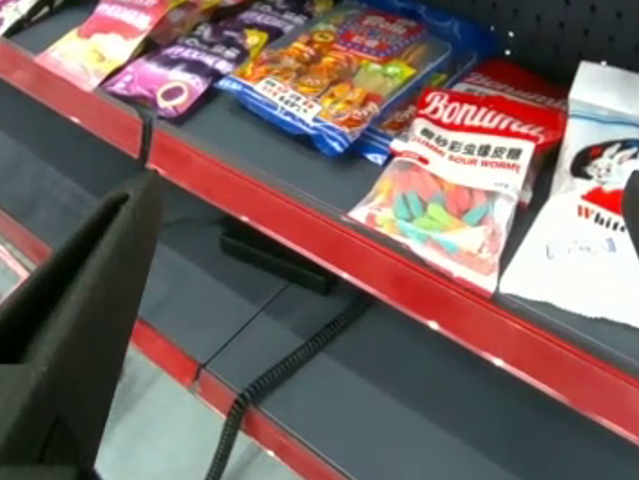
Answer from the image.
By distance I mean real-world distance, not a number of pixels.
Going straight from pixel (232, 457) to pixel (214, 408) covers 75 millimetres.
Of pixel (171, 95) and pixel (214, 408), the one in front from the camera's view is pixel (171, 95).
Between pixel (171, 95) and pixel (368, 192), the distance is 232 millimetres.
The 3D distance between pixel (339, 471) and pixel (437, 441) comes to 130 millimetres.
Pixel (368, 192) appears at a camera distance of 492 millimetres.
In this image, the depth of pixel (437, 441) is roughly 771 millimetres.
